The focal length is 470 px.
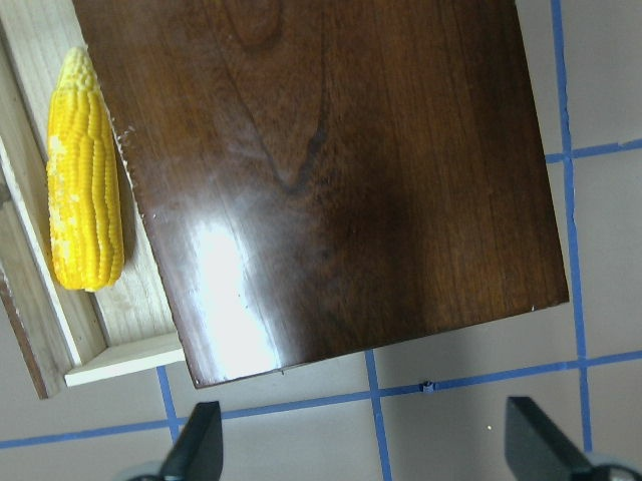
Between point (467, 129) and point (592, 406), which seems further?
point (592, 406)

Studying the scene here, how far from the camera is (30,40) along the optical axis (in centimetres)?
37.9

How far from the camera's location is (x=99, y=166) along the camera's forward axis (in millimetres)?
356

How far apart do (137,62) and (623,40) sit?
0.478 meters

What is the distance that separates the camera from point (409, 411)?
54.4 centimetres

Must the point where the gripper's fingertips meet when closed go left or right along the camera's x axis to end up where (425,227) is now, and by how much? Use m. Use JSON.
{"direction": "right", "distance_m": 0.053}

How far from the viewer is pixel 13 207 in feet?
1.182

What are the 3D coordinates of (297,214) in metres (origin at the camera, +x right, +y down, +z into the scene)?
(-0.017, -0.018, 0.300)

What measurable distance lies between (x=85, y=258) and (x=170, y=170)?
4.62 inches

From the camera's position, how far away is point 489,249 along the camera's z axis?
30.1cm

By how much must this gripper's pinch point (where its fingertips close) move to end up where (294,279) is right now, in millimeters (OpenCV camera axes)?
(-32, -33, 145)

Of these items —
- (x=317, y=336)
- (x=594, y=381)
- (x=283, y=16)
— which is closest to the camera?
(x=283, y=16)

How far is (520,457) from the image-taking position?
13.5 centimetres

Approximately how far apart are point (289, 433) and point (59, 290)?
0.308 meters

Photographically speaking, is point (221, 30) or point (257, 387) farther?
point (257, 387)

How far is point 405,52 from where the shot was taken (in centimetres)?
28.5

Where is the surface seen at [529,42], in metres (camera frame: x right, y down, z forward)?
(0.213, -0.207, 0.481)

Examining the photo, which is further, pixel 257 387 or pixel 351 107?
pixel 257 387

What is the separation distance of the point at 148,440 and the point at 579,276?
20.95 inches

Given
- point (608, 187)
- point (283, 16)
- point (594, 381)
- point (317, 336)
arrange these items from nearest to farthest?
1. point (283, 16)
2. point (317, 336)
3. point (608, 187)
4. point (594, 381)

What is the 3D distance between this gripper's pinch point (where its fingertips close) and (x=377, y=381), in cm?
39.5

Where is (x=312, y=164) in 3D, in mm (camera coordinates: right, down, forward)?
(-7, -49, 295)

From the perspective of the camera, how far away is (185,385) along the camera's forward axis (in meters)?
0.541

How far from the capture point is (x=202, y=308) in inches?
12.18

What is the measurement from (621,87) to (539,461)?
1.635 ft

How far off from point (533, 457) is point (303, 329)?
197 millimetres

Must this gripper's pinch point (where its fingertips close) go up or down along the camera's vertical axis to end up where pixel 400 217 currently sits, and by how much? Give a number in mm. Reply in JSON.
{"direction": "up", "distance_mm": 73}
